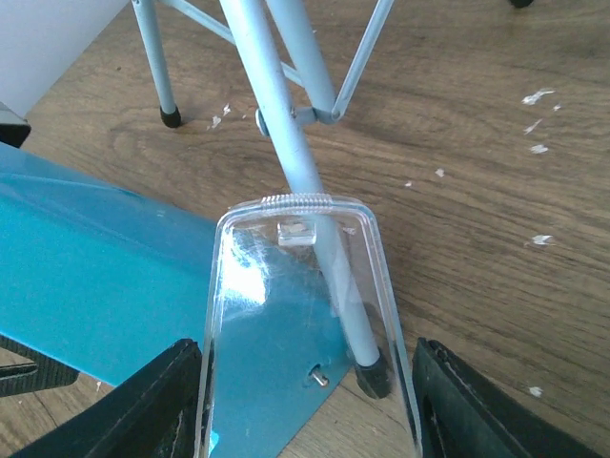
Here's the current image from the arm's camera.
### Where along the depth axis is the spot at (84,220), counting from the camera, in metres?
approximately 0.099 m

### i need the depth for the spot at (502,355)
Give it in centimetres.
approximately 19.9 cm

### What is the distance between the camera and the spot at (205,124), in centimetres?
approximately 37.9 cm

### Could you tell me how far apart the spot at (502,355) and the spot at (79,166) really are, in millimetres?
approximately 450 mm

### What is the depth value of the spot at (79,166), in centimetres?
approximately 42.3 cm

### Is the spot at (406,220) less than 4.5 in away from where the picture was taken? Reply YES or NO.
NO

